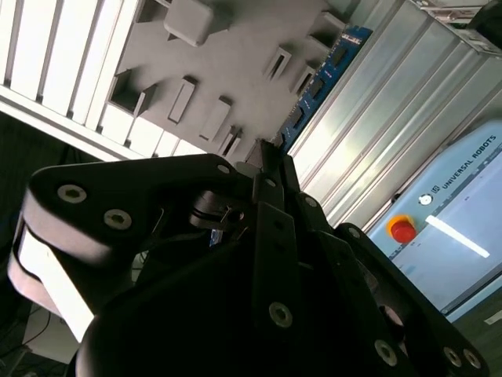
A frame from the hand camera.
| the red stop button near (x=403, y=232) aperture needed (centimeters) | 3 |
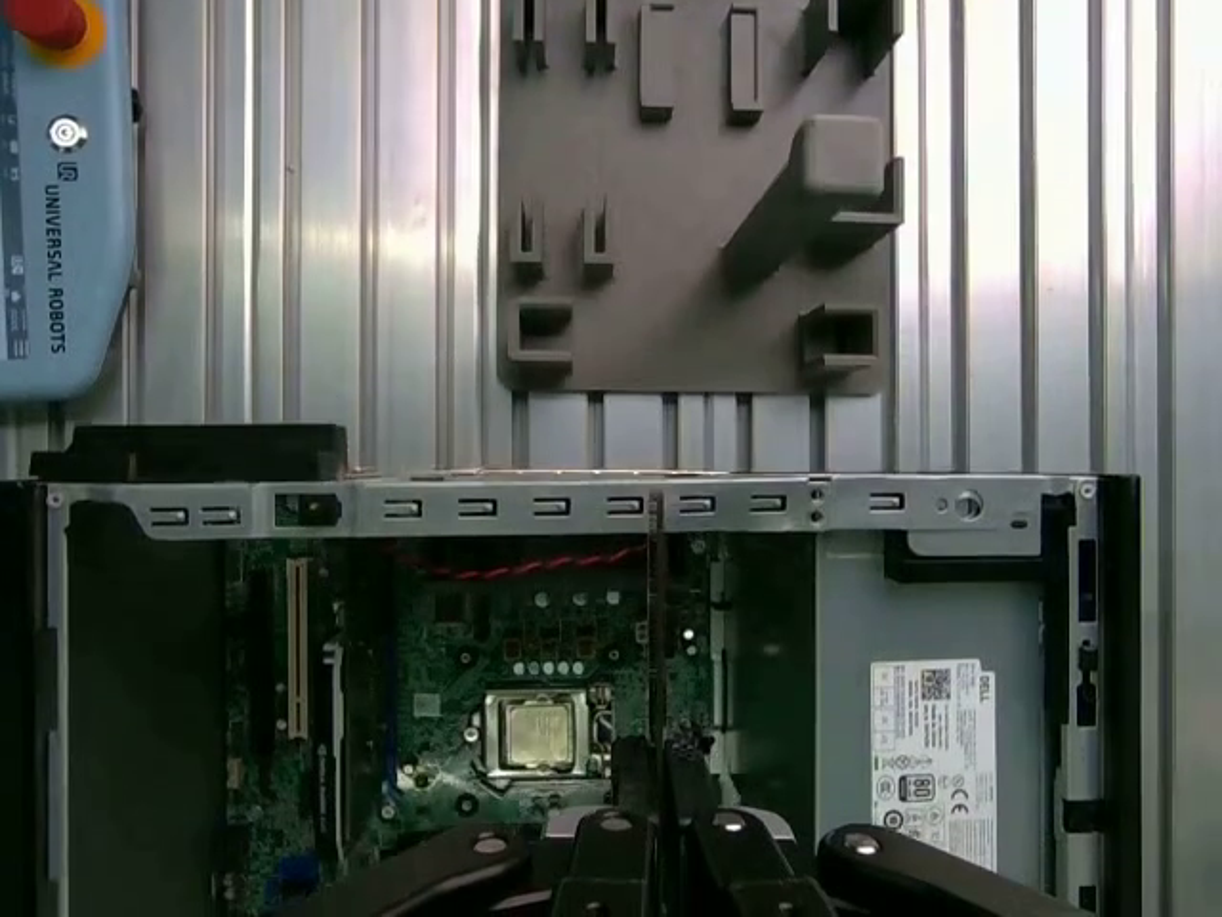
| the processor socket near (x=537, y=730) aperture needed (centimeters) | 5 |
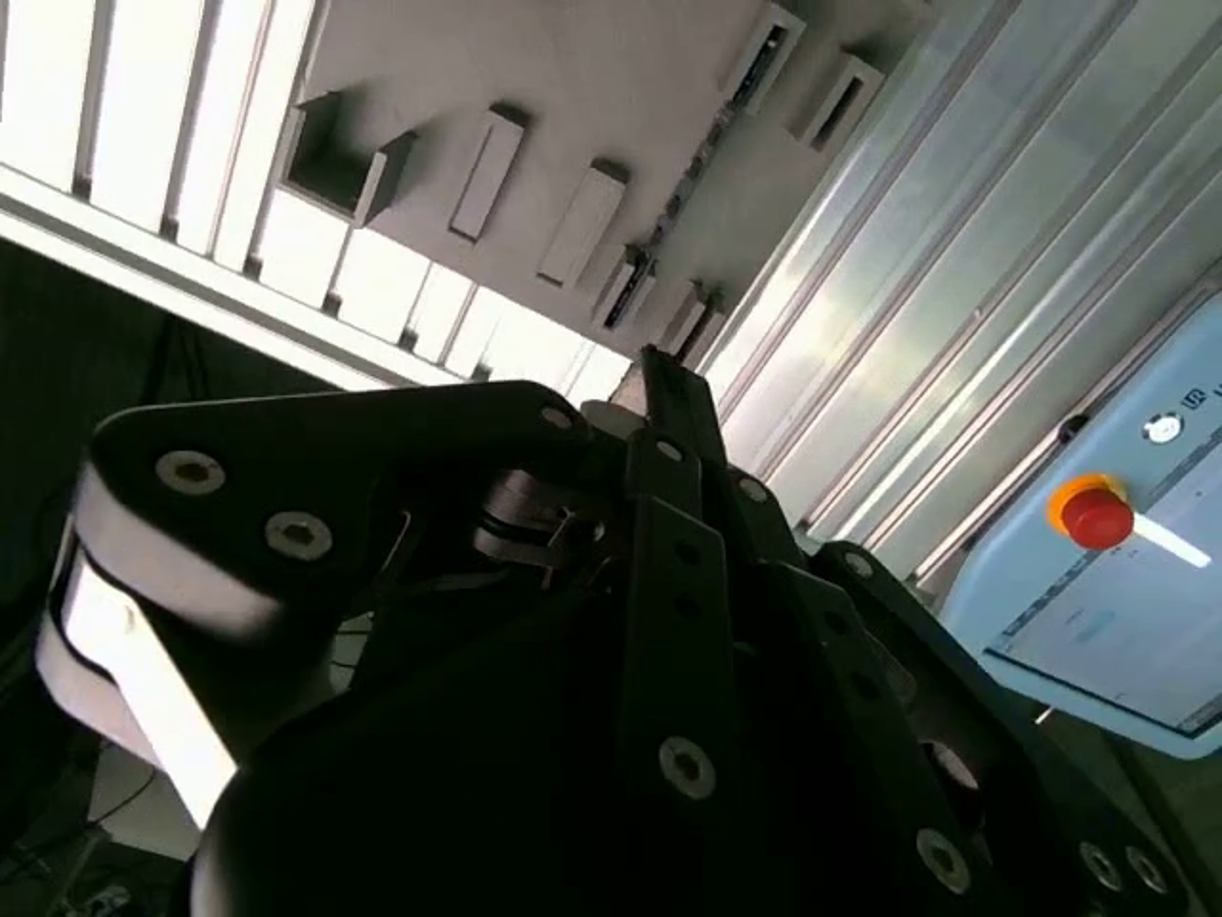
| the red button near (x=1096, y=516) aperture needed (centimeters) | 3 |
